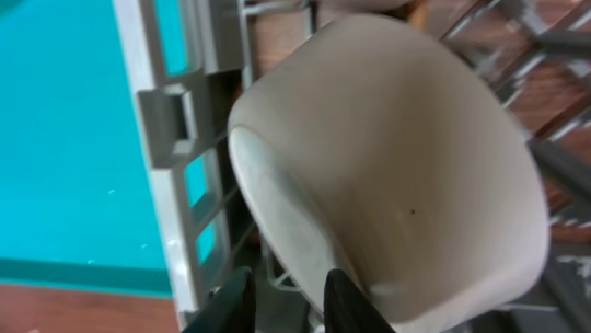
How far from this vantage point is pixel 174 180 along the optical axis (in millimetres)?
135

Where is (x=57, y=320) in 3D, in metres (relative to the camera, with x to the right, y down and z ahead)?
(-0.225, 0.145, 0.332)

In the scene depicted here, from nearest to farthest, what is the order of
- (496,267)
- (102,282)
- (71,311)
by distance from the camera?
1. (496,267)
2. (102,282)
3. (71,311)

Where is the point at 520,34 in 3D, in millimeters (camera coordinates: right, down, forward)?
(111, -65, 174)

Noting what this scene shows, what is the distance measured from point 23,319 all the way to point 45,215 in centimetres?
13.9

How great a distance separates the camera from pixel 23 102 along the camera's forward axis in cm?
24.9

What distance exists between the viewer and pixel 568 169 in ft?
0.48

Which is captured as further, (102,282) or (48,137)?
(102,282)

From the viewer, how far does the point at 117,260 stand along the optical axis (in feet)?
0.94

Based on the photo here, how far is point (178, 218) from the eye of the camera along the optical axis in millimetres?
139

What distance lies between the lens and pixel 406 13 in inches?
6.25

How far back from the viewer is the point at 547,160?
16.0cm

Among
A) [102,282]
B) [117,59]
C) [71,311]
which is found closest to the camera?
[117,59]

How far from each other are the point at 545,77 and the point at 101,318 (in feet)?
1.24

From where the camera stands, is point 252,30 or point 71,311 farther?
point 71,311

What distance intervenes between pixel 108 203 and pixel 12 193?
90 mm

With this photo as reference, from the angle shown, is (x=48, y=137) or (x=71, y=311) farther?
(x=71, y=311)

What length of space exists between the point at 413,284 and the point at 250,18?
15.9 centimetres

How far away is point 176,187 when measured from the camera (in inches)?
5.37

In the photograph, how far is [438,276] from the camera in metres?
0.10

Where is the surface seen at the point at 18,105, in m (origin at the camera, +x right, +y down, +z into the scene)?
(-0.202, -0.044, 0.251)

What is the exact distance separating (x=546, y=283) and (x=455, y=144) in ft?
0.37

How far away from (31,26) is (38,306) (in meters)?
0.26
